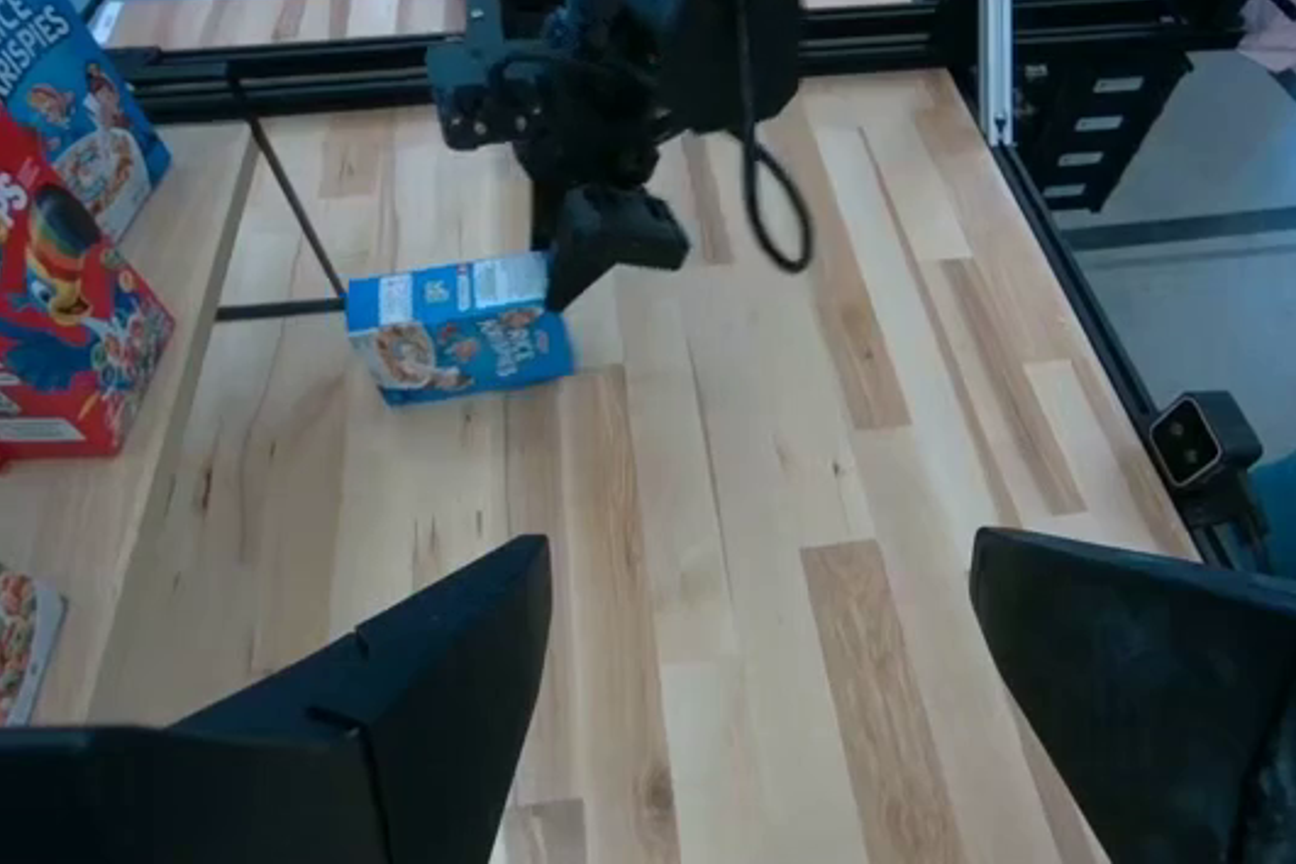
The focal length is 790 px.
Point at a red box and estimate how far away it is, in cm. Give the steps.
Position in the image: (37, 325)
Opposite edges: (36, 147), (36, 457)
Size in the image = 457 - 147 = 310 px
Real size ≈ 11.6 cm
Depth = focal length · real size / size in the image = 790 · 11.6 / 310 = 29.6 cm
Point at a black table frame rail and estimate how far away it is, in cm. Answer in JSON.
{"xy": [237, 84], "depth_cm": 63.8}
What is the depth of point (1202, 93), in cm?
222.1
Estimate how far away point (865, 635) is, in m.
0.433
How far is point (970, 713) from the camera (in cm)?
41.1
